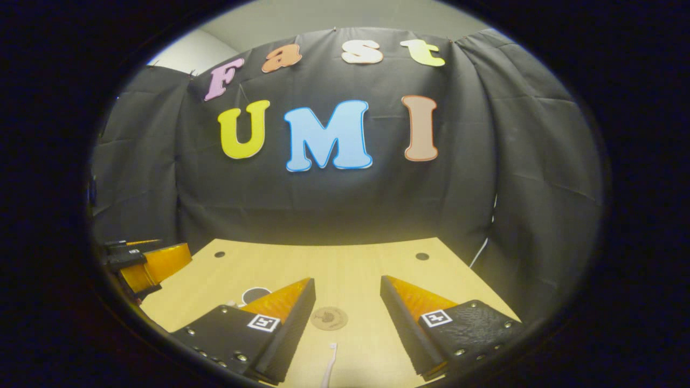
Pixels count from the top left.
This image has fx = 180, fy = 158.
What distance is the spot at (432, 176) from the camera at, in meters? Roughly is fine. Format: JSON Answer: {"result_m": 0.69}
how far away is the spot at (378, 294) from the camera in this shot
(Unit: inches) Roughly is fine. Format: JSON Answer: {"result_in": 17}
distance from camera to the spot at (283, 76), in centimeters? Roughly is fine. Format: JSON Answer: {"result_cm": 62}
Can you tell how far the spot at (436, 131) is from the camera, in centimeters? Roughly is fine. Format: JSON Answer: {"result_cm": 64}
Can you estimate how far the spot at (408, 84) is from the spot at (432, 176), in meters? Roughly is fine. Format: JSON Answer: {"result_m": 0.51}
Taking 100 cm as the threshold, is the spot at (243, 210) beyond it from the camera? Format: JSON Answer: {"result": false}
